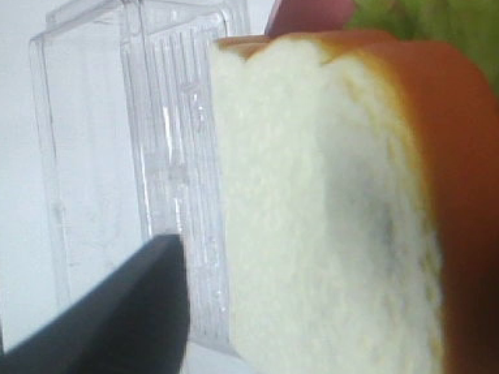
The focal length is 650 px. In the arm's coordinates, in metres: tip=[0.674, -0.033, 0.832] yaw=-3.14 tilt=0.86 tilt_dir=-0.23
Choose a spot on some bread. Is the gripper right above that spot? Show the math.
Bread: at (375, 205)
Spot straight below the gripper: (347, 270)
Error right in the picture ≈ 0.008 m
Error up in the picture ≈ 0.015 m
Picture right, in the arm's axes = (cos(yaw), sin(yaw)) = (cos(-3.14), sin(-3.14)) = (-1.000, -0.002)
Picture up, in the arm's axes = (-sin(yaw), cos(yaw)) = (0.002, -1.000)
Move = error right * picture right + error up * picture up = 0.008 * (-1.000, -0.002) + 0.015 * (0.002, -1.000) = (-0.008, -0.015) m
New position = tip + move = (0.674, -0.033) + (-0.008, -0.015) = (0.666, -0.048) m
Length of the move = sqrt((-0.008)^2 + (-0.015)^2) = 0.017 m
Lined up (within 0.02 m)? 0.017 < 0.02, so yes
